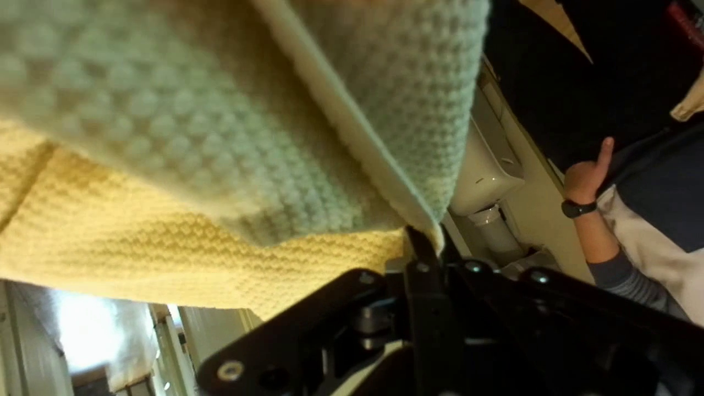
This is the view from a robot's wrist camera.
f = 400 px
point (378, 285) observed depth: 0.12 m
distance point (526, 257) to point (521, 175): 0.42 m
point (521, 175) z distance from camera: 2.07 m
sensor-to-point (545, 182) distance: 2.01 m
lens-to-point (486, 105) distance: 2.27 m
distance between point (378, 285) and point (545, 182): 2.12 m
